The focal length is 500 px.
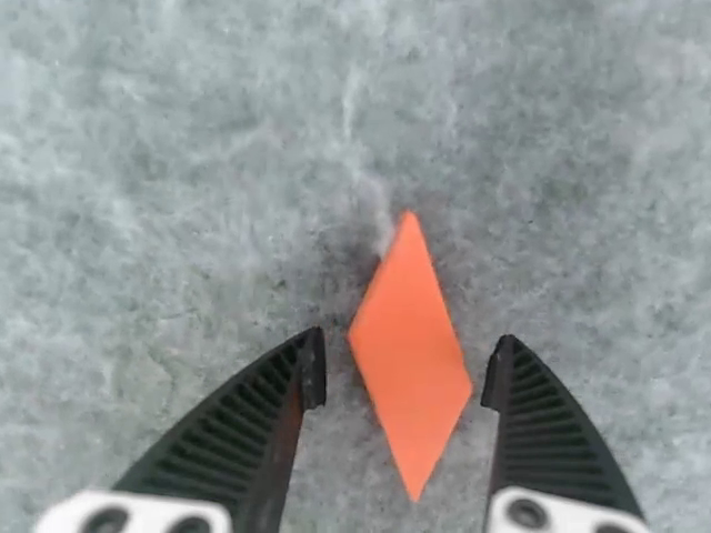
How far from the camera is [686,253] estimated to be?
0.144 m

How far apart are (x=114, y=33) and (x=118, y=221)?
0.136 feet

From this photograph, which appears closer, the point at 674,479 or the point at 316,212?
the point at 316,212

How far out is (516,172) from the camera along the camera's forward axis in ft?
0.431

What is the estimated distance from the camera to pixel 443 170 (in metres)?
0.128

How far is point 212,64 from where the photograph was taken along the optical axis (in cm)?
11.5

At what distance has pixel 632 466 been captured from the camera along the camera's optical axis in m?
0.155

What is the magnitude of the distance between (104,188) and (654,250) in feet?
0.476

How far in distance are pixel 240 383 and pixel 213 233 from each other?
39 millimetres

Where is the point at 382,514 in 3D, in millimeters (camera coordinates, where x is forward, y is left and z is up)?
(143, -5, -71)

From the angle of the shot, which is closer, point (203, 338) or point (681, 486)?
point (203, 338)

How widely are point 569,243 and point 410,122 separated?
0.181 feet

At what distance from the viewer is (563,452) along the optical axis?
0.286 feet

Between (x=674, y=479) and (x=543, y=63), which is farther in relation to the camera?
(x=674, y=479)

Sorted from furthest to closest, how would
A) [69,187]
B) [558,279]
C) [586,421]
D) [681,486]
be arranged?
[681,486] → [558,279] → [69,187] → [586,421]

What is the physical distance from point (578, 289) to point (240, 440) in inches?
3.93

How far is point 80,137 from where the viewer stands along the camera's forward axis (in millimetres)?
113

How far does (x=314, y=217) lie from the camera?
0.409ft

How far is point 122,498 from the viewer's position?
0.074 meters

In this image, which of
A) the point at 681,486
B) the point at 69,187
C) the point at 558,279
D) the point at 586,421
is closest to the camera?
the point at 586,421

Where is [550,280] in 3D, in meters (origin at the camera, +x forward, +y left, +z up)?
(0.139, -0.051, -0.004)

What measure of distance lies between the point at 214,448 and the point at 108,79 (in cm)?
8.3

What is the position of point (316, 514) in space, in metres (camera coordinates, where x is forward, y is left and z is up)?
(0.140, 0.014, -0.069)
